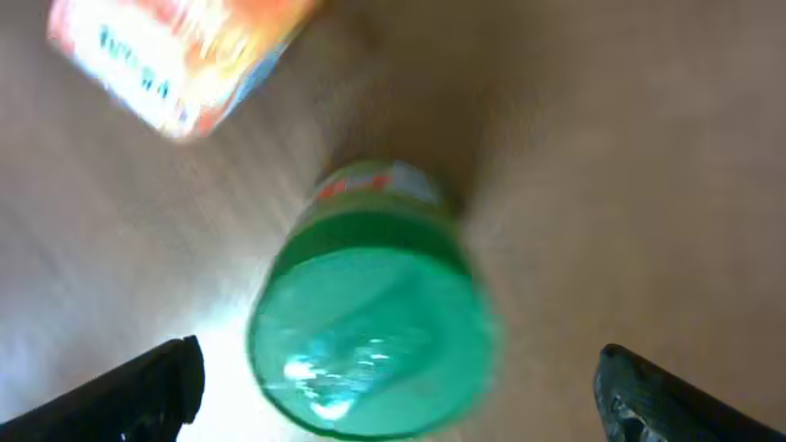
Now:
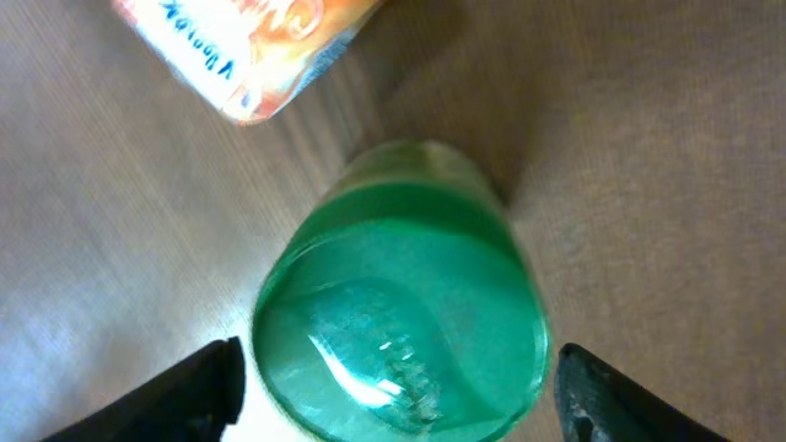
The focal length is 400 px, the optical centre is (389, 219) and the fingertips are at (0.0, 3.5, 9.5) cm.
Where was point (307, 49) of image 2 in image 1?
[240, 66]
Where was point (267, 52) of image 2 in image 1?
[200, 70]
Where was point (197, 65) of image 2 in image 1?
[134, 88]
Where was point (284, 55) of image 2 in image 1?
[217, 72]
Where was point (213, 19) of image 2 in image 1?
[146, 43]
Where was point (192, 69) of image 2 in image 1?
[129, 92]
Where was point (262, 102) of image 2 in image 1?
[200, 116]
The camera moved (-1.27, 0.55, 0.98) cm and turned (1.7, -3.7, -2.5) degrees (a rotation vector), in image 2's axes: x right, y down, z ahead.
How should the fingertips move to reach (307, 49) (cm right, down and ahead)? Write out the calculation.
Match in image 1: (240, 66)
Lens distortion: small
Without the rotation = (240, 66) rotated by (-1.7, 3.7, 2.5) degrees = (276, 77)
Disparity in x = 276 - 307 = -31 px
Pixels from centre = 276 - 389 = -113 px
Depth = (focal length * move right - pixels from centre * move ahead) / disparity = (400 * (-1.27) - (-113) * 0.98) / (-31) = (-508 - (-110.74)) / (-31) = -397.26 / (-31) = 12.8 cm
Right of the camera = (x - centre x) * depth / focal length = (307 - 389) * 12.8 / 400 = -2.6 cm
Down from the camera = (y - centre y) * depth / focal length = (49 - 219) * 12.8 / 400 = -5.4 cm
Offset = (right, down, depth) - fingertips = (-2.6, -5.4, 12.8) - (0.0, 3.5, 9.5) = (-2.6, -8.9, 3.3) cm
Between the fingers? no
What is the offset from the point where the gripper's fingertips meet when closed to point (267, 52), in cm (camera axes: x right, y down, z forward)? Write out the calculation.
Match in image 1: (200, 70)
Lens distortion: small
Without the rotation = (200, 70) rotated by (-1.7, 3.7, 2.5) degrees = (239, 80)
Disparity in x = 239 - 267 = -28 px
Pixels from centre = 239 - 389 = -150 px
Depth = (focal length * move right - pixels from centre * move ahead) / disparity = (400 * (-1.27) - (-150) * 0.98) / (-28) = (-508 - (-147)) / (-28) = -361 / (-28) = 12.9 cm
Right of the camera = (x - centre x) * depth / focal length = (267 - 389) * 12.9 / 400 = -3.9 cm
Down from the camera = (y - centre y) * depth / focal length = (52 - 219) * 12.9 / 400 = -5.4 cm
Offset = (right, down, depth) - fingertips = (-3.9, -5.4, 12.9) - (0.0, 3.5, 9.5) = (-3.9, -8.9, 3.4) cm
Between the fingers? no
